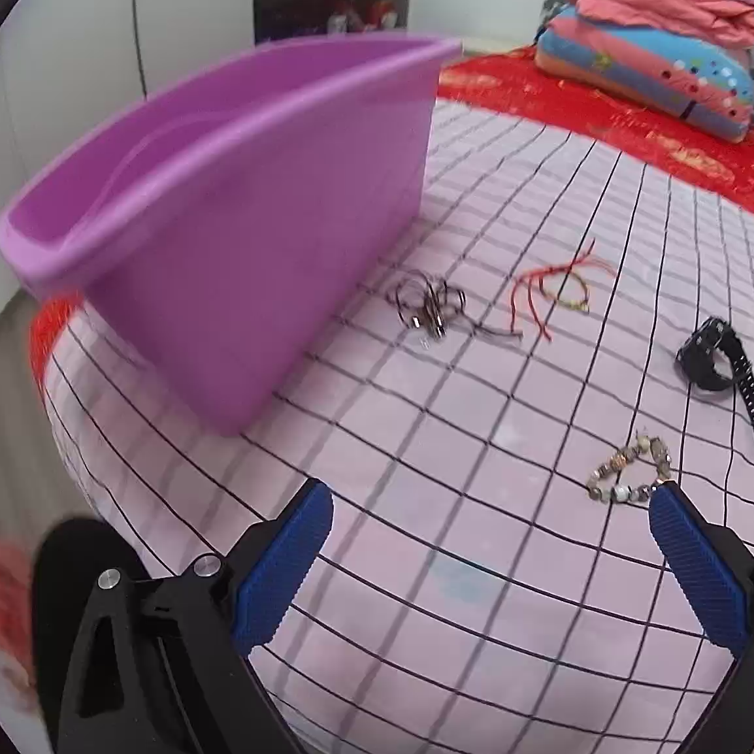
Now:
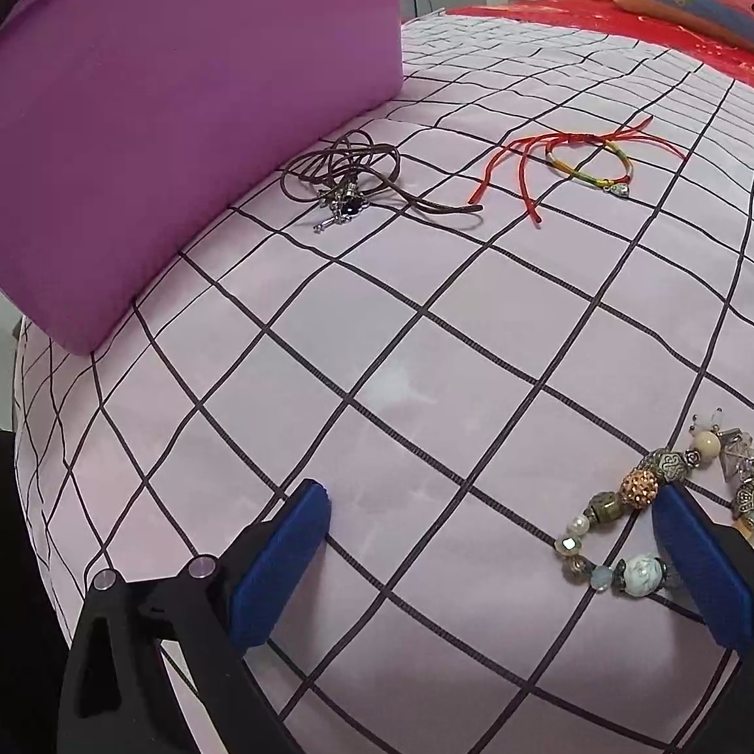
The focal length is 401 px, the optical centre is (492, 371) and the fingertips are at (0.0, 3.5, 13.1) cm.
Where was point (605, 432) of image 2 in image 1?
[600, 442]
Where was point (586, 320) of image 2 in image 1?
[583, 392]
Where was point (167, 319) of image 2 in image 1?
[335, 409]
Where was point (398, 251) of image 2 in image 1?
[485, 362]
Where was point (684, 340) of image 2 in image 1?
[627, 395]
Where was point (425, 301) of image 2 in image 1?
[510, 391]
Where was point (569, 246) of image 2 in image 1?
[567, 353]
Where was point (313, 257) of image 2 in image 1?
[433, 366]
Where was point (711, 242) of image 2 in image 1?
[634, 337]
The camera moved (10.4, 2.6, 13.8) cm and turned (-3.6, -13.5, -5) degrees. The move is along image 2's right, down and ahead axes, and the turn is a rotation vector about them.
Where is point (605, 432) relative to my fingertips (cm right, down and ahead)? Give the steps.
Match in image 1: (600, 442)
Lens distortion: too large to triangulate
Estimated depth ~ 11.9 cm
Right of the camera ~ 3.5 cm
Down from the camera ~ 1.9 cm
From the fingertips = (right, down, depth) - fingertips = (3.5, 1.9, 11.9) - (0.0, 3.5, 13.1) = (3.5, -1.6, -1.2) cm
Between the fingers? no
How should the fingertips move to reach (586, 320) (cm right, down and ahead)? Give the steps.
Match in image 1: (583, 392)
Lens distortion: small
Without the rotation = (583, 392) rotated by (3.6, 13.5, 5) degrees = (688, 380)
Disparity in x = 688 - 586 = 102 px
Pixels from centre = 688 - 492 = 196 px
Depth = (focal length * move right - pixels from centre * move ahead) / disparity = (401 * 10.4 - 196 * 13.8) / 102 = (4170.4 - 2704.8) / 102 = 1465.6 / 102 = 14.4 cm
Right of the camera = (x - centre x) * depth / focal length = (586 - 492) * 14.4 / 401 = 3.4 cm
Down from the camera = (y - centre y) * depth / focal length = (320 - 371) * 14.4 / 401 = -1.8 cm
From the fingertips = (right, down, depth) - fingertips = (3.4, -1.8, 14.4) - (0.0, 3.5, 13.1) = (3.4, -5.3, 1.3) cm
Between the fingers? no
